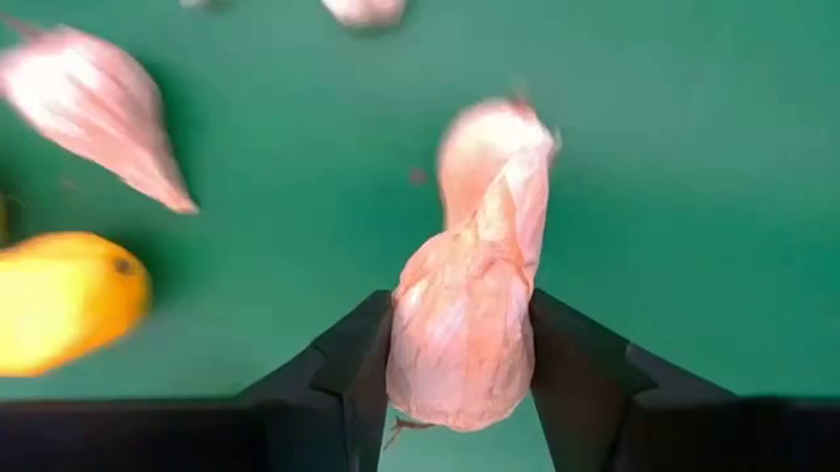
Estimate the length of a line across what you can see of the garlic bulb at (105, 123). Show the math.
True span: about 3.9 cm
Edges: (86, 158), (139, 64)
Apparent span = sqrt((139 - 86)^2 + (158 - 64)^2) = 108 px
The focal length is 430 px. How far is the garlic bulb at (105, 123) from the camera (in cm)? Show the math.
Distance from the camera = focal length * true span / apparent span = 430 * 3.9 / 108 = 15.5 cm
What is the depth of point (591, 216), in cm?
16.9
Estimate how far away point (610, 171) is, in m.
0.165
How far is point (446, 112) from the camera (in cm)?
16.7
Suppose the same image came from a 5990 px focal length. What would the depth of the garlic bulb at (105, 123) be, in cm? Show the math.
Distance from the camera = focal length * true span / apparent span = 5990 * 3.9 / 108 = 216.3 cm
